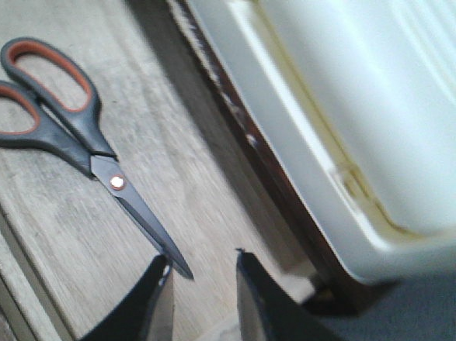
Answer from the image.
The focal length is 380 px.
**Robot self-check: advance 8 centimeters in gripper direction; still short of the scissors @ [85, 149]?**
Yes.

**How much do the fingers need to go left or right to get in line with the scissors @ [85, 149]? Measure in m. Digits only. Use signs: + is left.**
0.080

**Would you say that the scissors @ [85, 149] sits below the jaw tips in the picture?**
No.

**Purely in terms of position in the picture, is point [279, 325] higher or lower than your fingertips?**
Lower.

